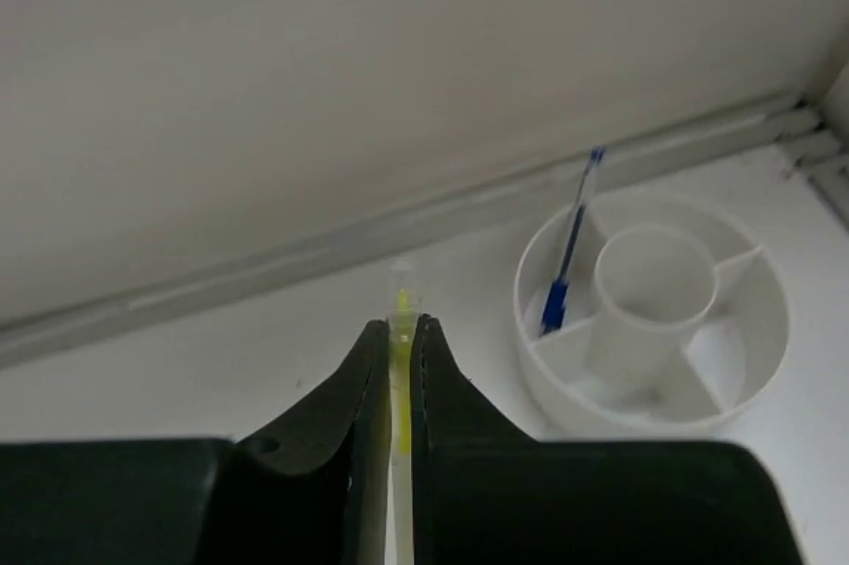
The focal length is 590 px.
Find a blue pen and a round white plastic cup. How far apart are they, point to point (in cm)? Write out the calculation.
Blue pen: at (553, 311), depth ≈ 37.2 cm
Round white plastic cup: at (655, 281), depth ≈ 34.6 cm
Gap in the image plane ≈ 5.9 cm
Depth gap = 37.2 - 34.6 = 2.6 cm
Straight-line distance = sqrt(gap in the image plane^2 + depth gap^2) = sqrt(5.9^2 + 2.6^2) = 6.4 cm
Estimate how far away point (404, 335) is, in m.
0.13
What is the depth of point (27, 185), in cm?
38.0
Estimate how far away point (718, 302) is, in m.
0.37
